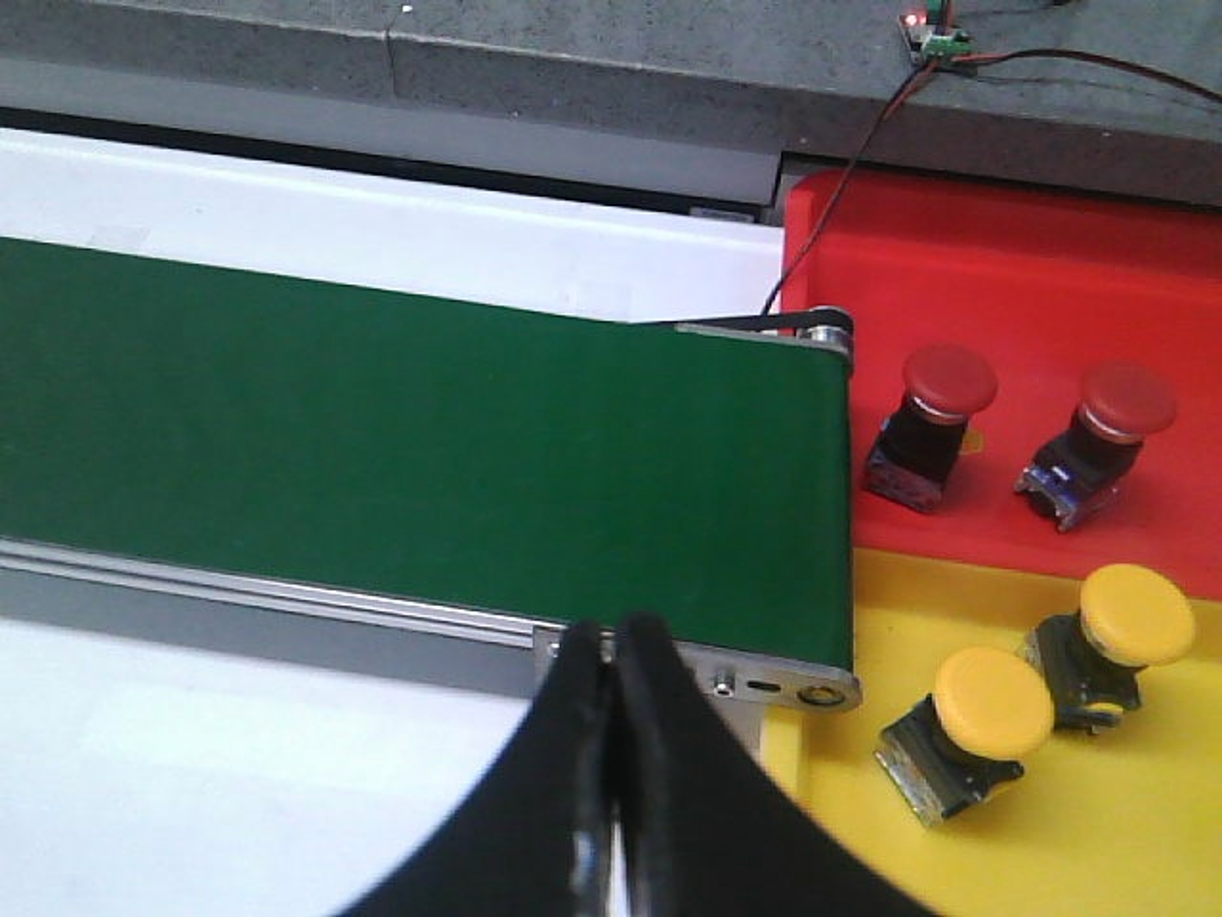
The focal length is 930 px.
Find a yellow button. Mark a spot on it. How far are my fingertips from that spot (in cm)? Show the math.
Where the fingertips would meet: at (623, 692), depth ~ 11.7 cm
Yellow button: at (990, 698), depth ~ 30.1 cm
Ahead = object depth - fingertip depth = 30.1 - 11.7 = 18.4 cm
Right of the fingertips ~ 11.8 cm
Down from the fingertips ~ 5.1 cm
Distance = sqrt(ahead**2 + right**2 + down**2) = sqrt(18.4**2 + 11.8**2 + 5.1**2) = 22.4 cm
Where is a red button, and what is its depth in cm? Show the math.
Pixel: (948, 377)
Edge pixels: (908, 357), (991, 399)
Span in the image = sqrt((991 - 908)**2 + (399 - 357)**2) = 93 px
True span ~ 3.7 cm
Depth = focal length * true span / span in the image = 930 * 3.7 / 93 = 37.0 cm
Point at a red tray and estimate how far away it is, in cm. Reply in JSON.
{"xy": [1058, 285], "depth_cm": 53.6}
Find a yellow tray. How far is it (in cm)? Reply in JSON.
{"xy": [1110, 830], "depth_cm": 34.8}
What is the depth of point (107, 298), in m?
0.414
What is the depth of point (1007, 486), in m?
0.447
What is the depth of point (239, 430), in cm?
37.1
